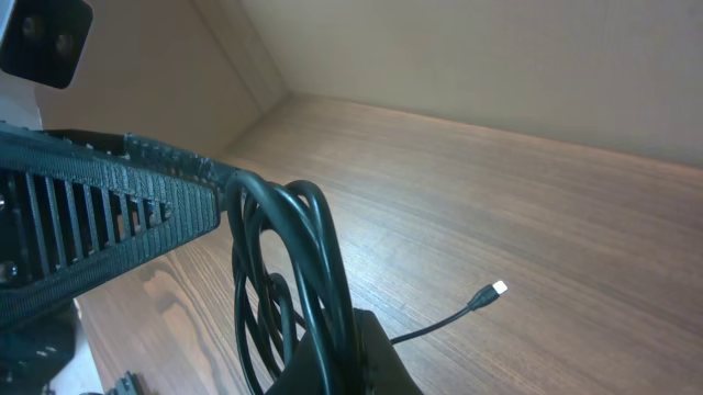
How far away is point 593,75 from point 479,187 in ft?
0.737

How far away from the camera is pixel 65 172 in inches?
4.16

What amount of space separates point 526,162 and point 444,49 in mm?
245

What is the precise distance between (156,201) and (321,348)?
0.079m

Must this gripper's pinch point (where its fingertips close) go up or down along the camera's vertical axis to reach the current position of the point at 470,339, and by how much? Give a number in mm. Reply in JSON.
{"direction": "down", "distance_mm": 147}

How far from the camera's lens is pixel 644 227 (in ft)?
1.499

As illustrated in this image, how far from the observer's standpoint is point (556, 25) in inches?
19.01

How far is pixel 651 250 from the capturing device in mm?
436

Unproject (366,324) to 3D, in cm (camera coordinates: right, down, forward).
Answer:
(0.4, 2.9, 8.1)

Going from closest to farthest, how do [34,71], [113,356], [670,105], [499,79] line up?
[34,71], [670,105], [499,79], [113,356]

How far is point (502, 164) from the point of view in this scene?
614 millimetres

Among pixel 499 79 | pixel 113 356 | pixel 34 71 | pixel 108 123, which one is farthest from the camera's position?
pixel 108 123

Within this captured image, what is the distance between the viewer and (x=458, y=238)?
55.1 cm

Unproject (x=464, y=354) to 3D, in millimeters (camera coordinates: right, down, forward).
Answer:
(144, 197, 440)

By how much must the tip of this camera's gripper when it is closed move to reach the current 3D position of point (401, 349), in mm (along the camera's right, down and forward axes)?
(72, 169, 379)

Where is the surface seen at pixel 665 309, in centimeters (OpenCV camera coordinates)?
(35.3, 12.6, 39.3)

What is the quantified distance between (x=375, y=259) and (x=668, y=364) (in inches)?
14.45

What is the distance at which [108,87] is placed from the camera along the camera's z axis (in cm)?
80.6

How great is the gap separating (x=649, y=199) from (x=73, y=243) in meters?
0.618

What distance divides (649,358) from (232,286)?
60.9 cm

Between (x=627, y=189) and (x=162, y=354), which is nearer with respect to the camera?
(x=627, y=189)

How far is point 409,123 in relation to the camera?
78.7 centimetres

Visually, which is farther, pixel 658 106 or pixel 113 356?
pixel 113 356

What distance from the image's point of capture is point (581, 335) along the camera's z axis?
1.333ft

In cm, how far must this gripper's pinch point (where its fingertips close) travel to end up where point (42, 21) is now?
18.0

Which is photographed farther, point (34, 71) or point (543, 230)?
point (543, 230)

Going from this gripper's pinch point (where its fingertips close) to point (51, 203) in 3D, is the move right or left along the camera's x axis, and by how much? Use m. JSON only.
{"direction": "left", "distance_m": 0.089}
